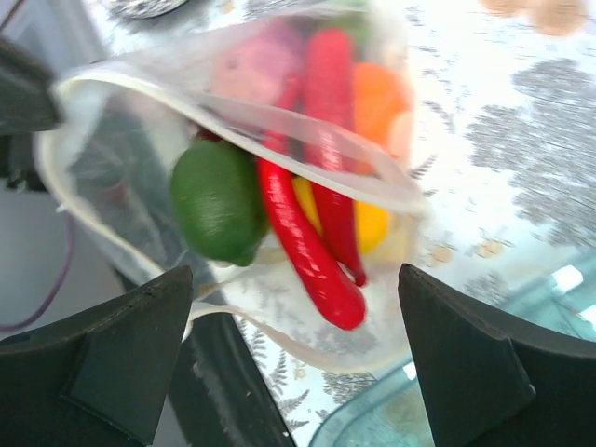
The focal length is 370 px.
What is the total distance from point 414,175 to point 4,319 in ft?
1.935

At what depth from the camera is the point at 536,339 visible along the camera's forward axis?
7.4 centimetres

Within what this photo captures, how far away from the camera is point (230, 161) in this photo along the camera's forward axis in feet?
0.763

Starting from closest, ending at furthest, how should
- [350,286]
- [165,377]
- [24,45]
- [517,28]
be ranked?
[165,377], [350,286], [517,28], [24,45]

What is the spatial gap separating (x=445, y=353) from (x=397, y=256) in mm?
196

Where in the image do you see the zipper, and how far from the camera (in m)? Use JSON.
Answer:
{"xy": [307, 140], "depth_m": 0.205}

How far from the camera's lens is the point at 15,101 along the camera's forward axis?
10.1 centimetres

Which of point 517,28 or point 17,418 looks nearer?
point 17,418

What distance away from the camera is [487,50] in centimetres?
26.7

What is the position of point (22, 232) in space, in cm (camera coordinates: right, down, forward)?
(-38.1, 0.7, 50.0)

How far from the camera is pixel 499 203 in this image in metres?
0.264

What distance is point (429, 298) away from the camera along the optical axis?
0.113 metres

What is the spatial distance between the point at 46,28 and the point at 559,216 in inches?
24.35

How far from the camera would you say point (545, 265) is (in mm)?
252

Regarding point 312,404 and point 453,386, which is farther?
point 312,404

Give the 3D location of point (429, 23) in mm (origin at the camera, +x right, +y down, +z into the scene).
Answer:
(103, -159, 283)

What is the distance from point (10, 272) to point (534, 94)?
2.128 feet

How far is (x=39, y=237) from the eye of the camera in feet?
1.594
